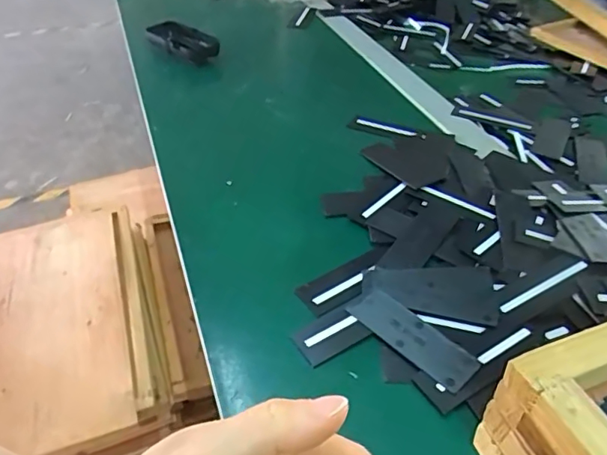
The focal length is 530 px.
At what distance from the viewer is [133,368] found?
78.6cm

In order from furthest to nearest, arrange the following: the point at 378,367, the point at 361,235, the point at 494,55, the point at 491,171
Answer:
the point at 494,55 → the point at 491,171 → the point at 361,235 → the point at 378,367

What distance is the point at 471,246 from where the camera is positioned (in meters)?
0.420

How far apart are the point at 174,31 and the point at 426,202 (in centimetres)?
49.6

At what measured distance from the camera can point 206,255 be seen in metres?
0.421

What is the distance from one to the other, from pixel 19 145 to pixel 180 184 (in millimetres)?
2043

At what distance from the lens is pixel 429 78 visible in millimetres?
717

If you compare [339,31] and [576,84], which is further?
[339,31]

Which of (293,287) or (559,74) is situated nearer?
(293,287)

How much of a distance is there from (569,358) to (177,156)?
0.405 m

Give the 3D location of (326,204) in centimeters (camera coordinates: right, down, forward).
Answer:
(2.1, -2.1, 47.9)

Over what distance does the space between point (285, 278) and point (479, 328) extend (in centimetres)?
14.3

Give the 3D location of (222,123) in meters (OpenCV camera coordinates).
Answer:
(-0.093, -0.118, 0.602)

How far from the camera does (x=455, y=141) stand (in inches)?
22.24

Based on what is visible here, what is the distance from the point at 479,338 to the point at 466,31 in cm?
64.4

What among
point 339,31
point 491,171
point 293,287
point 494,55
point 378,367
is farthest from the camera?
point 339,31

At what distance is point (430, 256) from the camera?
417 mm

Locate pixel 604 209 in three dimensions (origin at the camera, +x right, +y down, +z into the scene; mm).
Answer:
(258, -16, 453)

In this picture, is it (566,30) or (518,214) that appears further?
(566,30)

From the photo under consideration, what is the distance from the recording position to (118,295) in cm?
87.6

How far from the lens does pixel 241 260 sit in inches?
16.52

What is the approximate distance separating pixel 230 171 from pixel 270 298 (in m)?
0.174

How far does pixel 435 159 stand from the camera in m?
0.523
